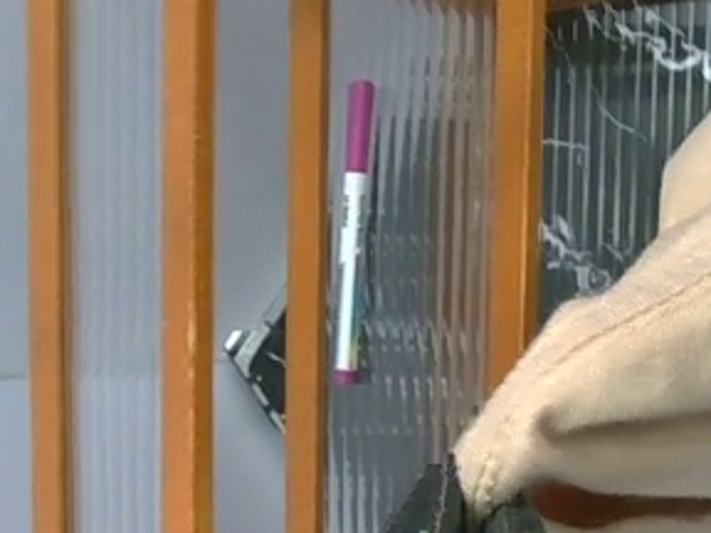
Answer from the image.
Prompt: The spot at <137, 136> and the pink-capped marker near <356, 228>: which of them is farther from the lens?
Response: pink-capped marker near <356, 228>

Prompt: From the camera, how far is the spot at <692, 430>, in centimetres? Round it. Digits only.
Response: 14

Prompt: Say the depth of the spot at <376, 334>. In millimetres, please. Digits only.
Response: 461

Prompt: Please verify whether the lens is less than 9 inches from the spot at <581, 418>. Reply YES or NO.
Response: YES.

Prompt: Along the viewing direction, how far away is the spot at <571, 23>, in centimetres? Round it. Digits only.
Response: 57

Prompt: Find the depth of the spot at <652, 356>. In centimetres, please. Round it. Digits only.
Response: 12

